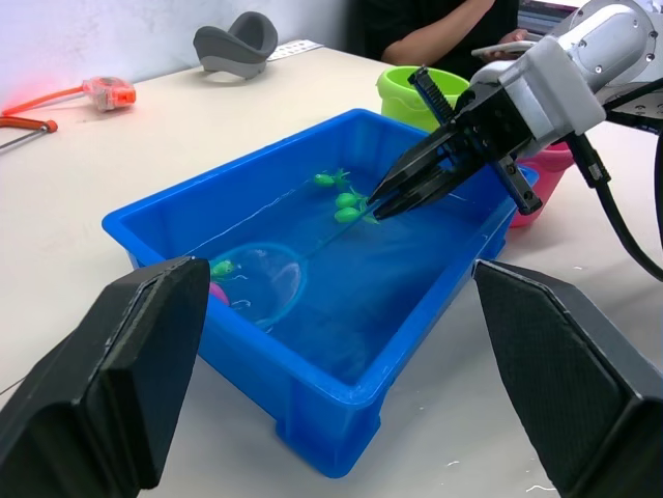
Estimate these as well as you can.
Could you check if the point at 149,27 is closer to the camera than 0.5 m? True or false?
false
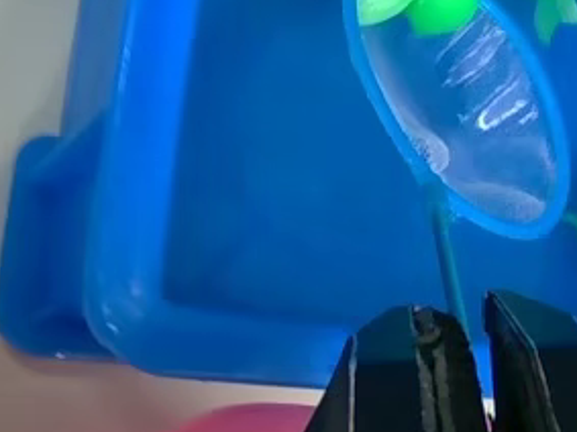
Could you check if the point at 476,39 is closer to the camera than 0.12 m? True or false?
false
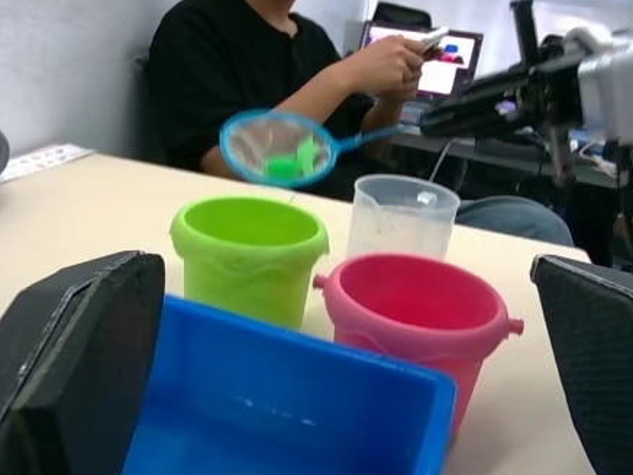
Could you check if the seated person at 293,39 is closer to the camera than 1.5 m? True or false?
true
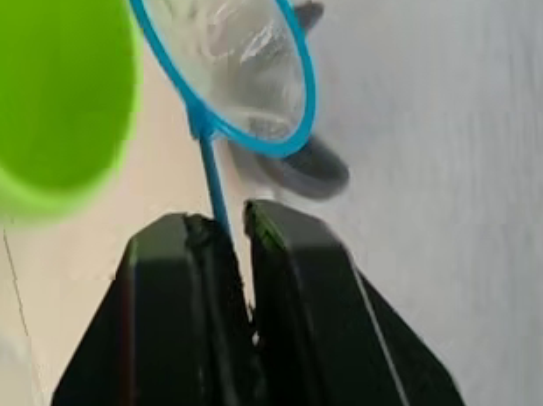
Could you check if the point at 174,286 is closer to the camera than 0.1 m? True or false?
true
